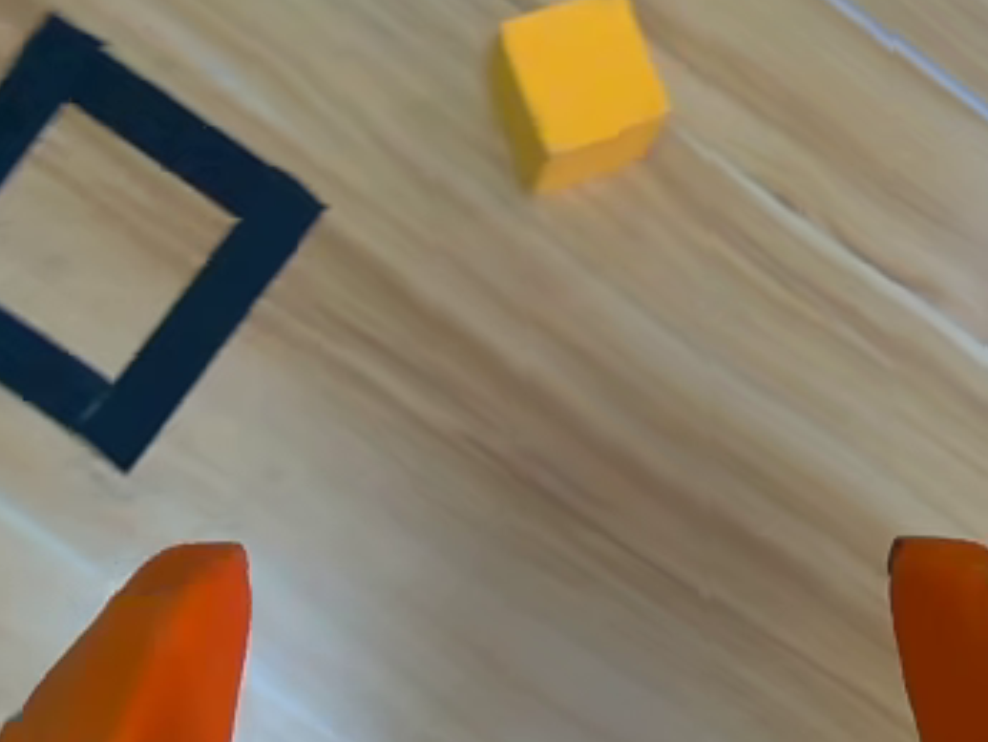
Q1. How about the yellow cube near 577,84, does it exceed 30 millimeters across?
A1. yes

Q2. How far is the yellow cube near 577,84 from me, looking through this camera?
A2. 31.5 centimeters

